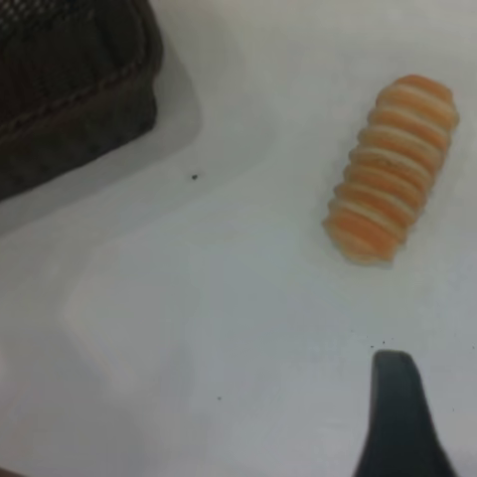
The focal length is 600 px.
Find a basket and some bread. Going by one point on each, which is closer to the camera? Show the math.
Basket: pixel (63, 70), depth ≈ 52.0 cm
Bread: pixel (397, 159), depth ≈ 42.3 cm
Comparison: 42.3 < 52.0
Closer: bread
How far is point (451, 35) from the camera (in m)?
0.504
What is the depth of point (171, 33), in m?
0.540
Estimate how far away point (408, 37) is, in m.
0.508
